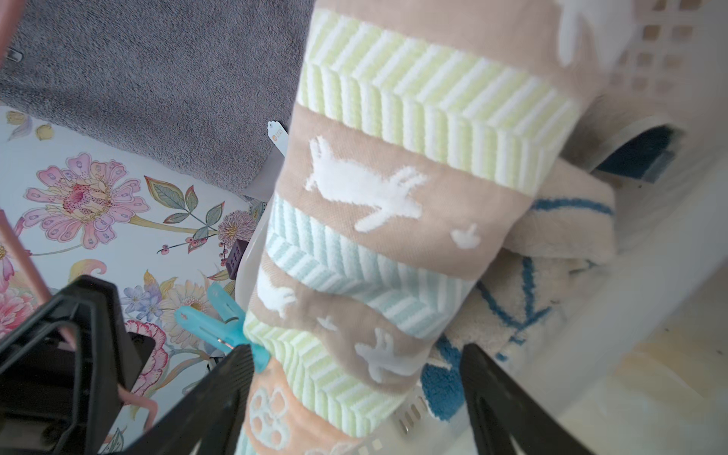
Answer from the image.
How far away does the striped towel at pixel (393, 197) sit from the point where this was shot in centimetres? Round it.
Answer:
8cm
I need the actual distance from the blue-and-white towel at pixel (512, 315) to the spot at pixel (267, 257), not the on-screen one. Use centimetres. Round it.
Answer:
11cm
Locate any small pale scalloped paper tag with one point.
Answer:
I can't tell, because I don't see any small pale scalloped paper tag.
